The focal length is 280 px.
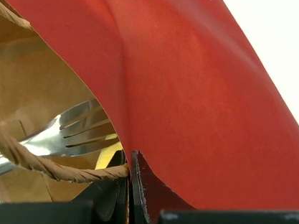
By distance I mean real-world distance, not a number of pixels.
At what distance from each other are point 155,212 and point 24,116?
10.34 inches

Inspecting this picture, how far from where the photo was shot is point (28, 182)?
0.960 ft

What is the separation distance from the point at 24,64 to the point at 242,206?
0.824ft

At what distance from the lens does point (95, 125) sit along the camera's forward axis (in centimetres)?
21.8

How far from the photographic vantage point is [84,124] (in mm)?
218

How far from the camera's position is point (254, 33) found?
0.426 metres

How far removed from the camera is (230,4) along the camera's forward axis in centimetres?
43.4

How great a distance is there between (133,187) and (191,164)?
0.296ft

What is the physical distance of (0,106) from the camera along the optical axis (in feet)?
0.956

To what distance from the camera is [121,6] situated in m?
0.213

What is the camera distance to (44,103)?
298 millimetres

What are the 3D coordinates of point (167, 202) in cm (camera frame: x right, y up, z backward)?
(0.5, -2.6, -8.3)

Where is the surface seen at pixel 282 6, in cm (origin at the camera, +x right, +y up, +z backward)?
(20.4, 16.3, -44.4)

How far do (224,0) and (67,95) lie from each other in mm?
287

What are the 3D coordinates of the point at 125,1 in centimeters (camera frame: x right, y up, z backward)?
(-1.9, 8.5, -21.7)

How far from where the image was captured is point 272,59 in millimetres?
416
